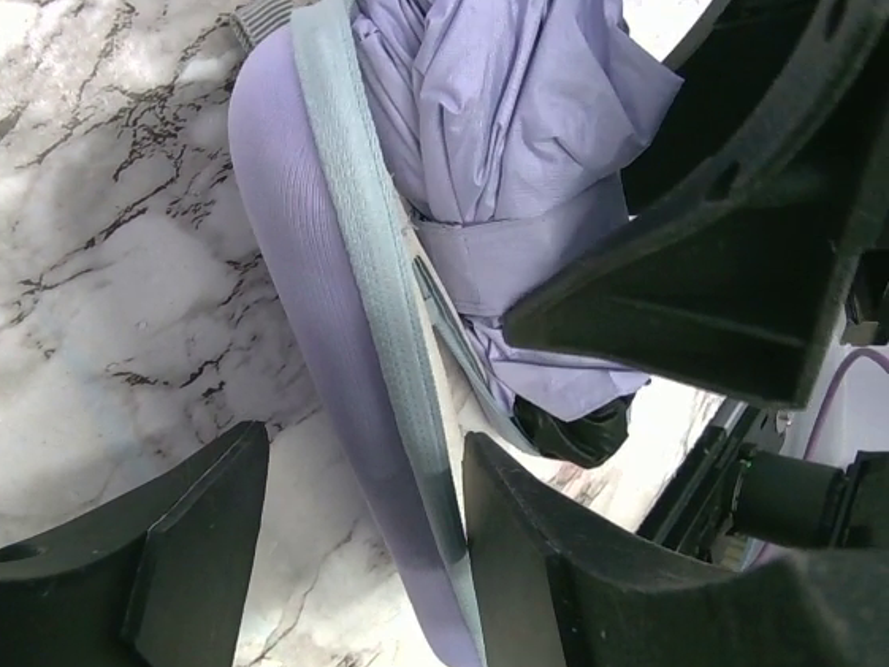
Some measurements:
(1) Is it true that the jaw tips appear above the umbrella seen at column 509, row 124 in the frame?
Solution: no
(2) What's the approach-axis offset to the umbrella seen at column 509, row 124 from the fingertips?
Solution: 6.1 cm
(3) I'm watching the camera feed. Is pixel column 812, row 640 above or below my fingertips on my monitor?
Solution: below
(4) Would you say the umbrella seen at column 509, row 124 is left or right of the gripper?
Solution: right
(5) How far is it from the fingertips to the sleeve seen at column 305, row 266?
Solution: 5.0 cm
